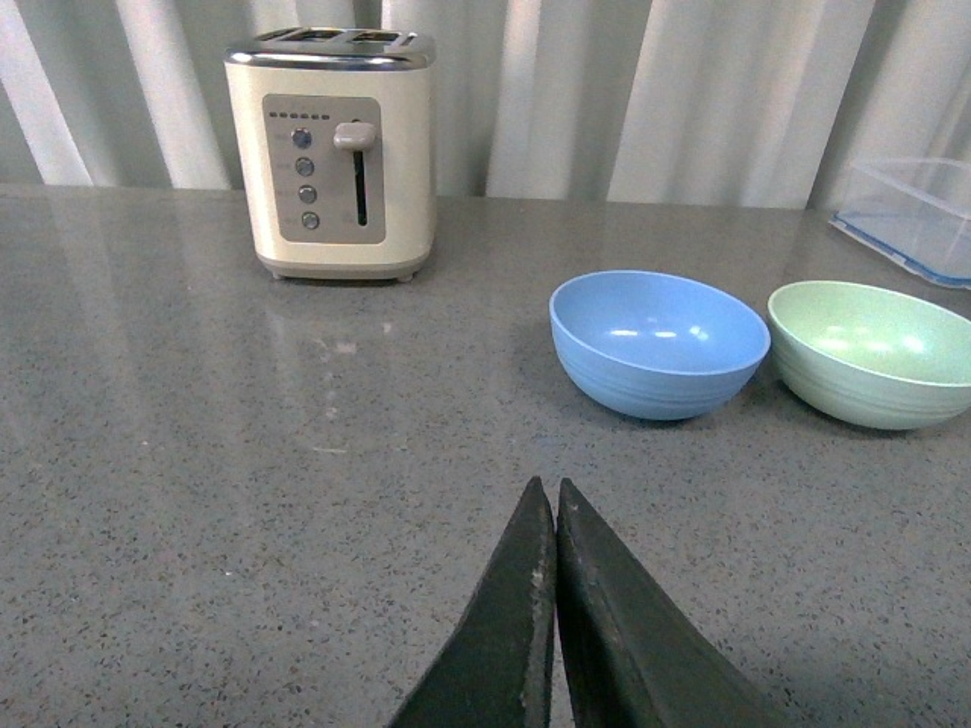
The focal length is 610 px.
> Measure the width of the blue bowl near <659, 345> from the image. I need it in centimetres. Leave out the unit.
11
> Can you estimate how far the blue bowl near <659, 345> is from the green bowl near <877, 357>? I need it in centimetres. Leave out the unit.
16
